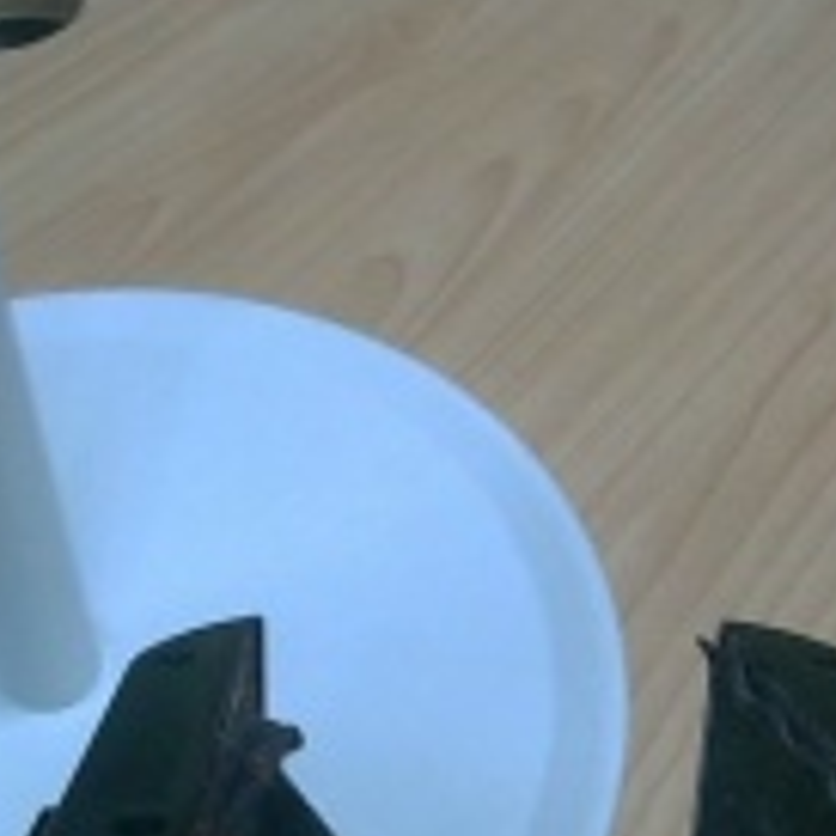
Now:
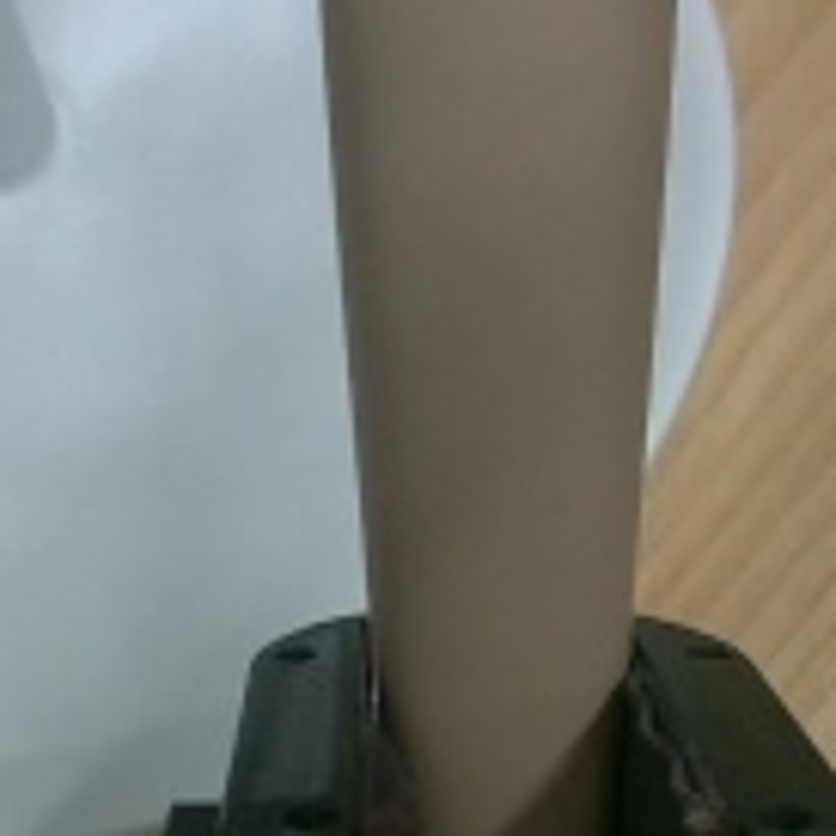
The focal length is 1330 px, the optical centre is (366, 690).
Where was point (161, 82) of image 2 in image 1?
[182, 620]
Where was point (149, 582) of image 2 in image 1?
out of view
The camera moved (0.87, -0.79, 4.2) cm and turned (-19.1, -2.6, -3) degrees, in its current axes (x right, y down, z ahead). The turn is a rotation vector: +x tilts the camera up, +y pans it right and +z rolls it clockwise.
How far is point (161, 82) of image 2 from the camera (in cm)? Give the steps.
In image 1: (182, 620)
Lens distortion: small
Without the rotation = (182, 620) rotated by (19.1, 2.6, 3) degrees = (248, 142)
Shift in x = 248 - 161 = 87 px
Pixels from centre = 248 - 366 = -118 px
Depth = (focal length * move right - pixels from centre * move ahead) / shift = (1330 * 0.87 - (-118) * 4.2) / 87 = (1157.1 - (-495.6)) / 87 = 1652.7 / 87 = 19.0 cm
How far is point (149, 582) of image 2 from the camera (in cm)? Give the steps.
In image 1: out of view, so can't triangulate
Depth by eye: about 17.2 cm
